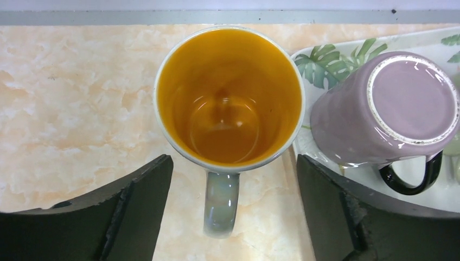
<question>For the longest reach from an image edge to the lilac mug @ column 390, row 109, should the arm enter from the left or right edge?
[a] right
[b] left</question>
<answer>[b] left</answer>
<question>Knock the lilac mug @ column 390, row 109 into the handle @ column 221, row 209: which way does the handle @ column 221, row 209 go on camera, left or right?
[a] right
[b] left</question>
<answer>[b] left</answer>
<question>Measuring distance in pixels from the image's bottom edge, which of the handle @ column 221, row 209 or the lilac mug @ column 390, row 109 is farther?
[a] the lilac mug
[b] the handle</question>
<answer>[a] the lilac mug</answer>
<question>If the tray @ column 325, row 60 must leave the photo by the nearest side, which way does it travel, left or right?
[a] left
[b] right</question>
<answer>[b] right</answer>
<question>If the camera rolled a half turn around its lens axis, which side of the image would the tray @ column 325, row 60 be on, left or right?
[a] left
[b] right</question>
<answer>[a] left</answer>
